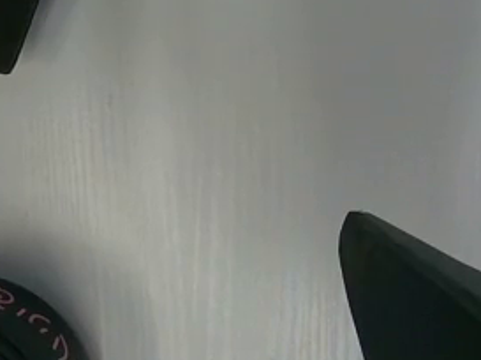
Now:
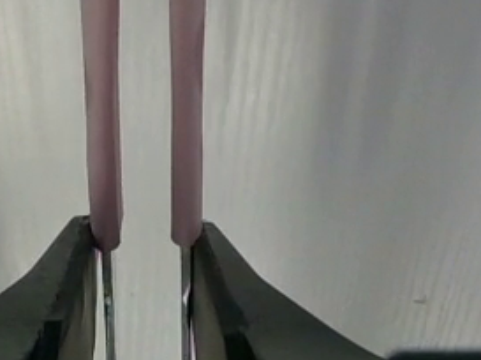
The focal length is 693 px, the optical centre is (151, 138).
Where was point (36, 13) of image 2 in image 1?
[192, 74]
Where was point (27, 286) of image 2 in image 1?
on the gripper
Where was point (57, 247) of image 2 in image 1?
on the gripper
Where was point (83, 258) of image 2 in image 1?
on the gripper
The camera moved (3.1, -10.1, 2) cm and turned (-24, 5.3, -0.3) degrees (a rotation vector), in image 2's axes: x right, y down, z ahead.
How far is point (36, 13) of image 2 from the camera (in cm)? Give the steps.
Same point in image 1: (192, 74)
Lens distortion: small
Without the rotation = (192, 74) rotated by (24, -5.3, 0.3) degrees = (129, -250)
Disparity in y = -250 - 13 = -263 px
Pixels from centre = -250 - 138 = -388 px
Depth = (focal length * move down - pixels from centre * move ahead) / disparity = (693 * (-10.1) - (-388) * 2) / (-263) = (-6999.3 - (-776)) / (-263) = -6223.3 / (-263) = 23.7 cm
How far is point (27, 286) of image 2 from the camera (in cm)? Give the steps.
Same point in image 1: it moves with the camera, so can't triangulate
Depth ≈ 10.1 cm
